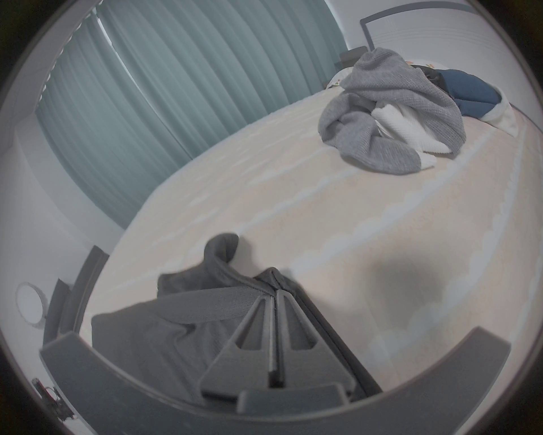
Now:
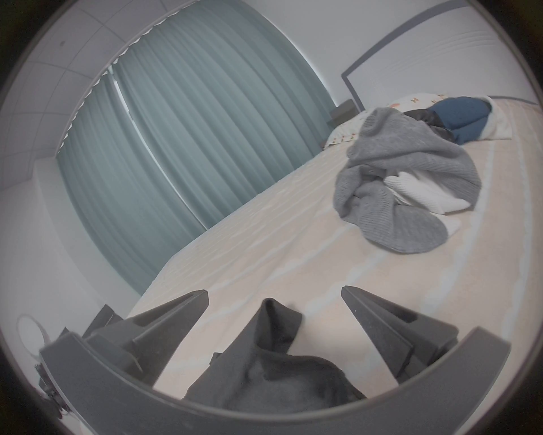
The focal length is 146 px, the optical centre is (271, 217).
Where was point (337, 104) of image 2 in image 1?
[349, 48]
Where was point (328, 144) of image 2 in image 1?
[331, 84]
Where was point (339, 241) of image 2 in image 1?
[316, 158]
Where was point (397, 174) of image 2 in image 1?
[383, 106]
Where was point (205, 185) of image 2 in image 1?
[191, 113]
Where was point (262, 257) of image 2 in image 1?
[242, 172]
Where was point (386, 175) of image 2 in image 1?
[374, 108]
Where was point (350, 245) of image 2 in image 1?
[325, 161]
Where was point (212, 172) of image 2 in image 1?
[200, 99]
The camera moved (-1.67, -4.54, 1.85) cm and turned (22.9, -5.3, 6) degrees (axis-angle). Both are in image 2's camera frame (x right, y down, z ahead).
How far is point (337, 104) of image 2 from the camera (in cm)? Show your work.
In image 1: (349, 48)
Lens distortion: too large to triangulate
Depth ≈ 114.0 cm
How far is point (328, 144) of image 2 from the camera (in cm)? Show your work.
In image 1: (331, 84)
Lens distortion: too large to triangulate
Depth ≈ 93.3 cm
